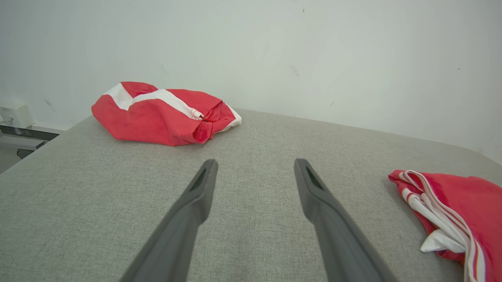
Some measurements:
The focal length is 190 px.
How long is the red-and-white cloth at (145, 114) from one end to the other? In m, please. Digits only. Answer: 0.248
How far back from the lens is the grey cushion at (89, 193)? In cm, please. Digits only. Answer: 20.0
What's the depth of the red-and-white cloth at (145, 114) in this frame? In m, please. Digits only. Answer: 0.281
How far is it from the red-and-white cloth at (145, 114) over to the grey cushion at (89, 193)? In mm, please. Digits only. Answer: 125
